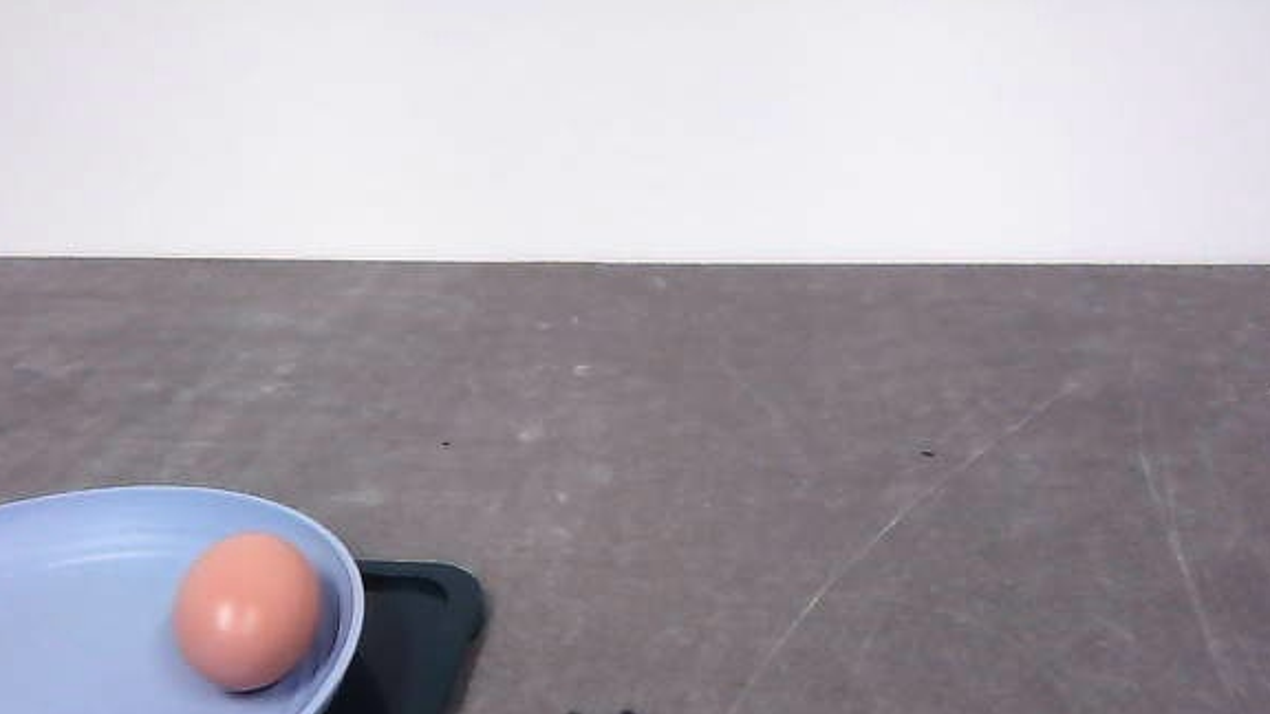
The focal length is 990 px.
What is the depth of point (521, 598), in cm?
36.7
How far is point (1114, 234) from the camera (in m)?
0.670
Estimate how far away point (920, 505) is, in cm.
41.8
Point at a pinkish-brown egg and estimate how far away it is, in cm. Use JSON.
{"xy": [248, 600], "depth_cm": 29.5}
